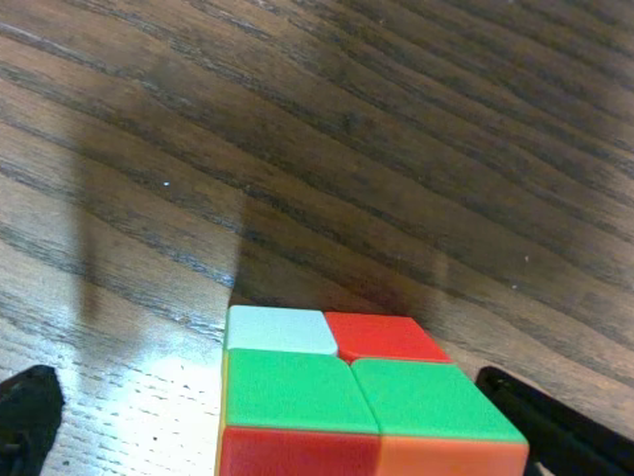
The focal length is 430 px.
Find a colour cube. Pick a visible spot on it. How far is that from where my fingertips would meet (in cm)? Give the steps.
Where the fingertips would meet: at (254, 390), depth ≈ 9.5 cm
Colour cube: at (353, 402), depth ≈ 7.2 cm
Ahead = object depth − fingertip depth = 7.2 − 9.5 = -2.3 cm
Right of the fingertips ≈ 1.7 cm
Down from the fingertips ≈ -0.6 cm
Straight-line distance = √(ahead² + right² + down²) = √((-2.3)² + 1.7² + (-0.6)²) = 2.9 cm
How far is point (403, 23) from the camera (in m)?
0.099
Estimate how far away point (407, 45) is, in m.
0.100
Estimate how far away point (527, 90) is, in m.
0.104
